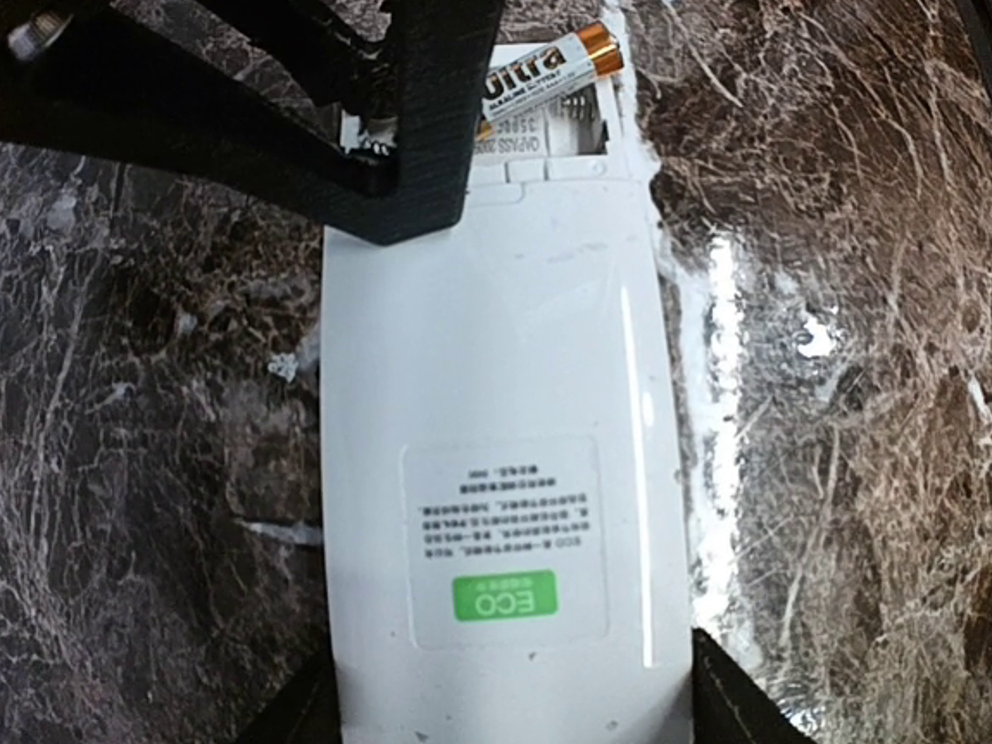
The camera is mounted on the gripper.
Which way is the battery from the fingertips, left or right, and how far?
From here, 1.1 centimetres to the right.
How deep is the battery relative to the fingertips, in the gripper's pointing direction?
The battery is 4.8 centimetres ahead.
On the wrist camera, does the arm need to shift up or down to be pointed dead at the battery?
Up.
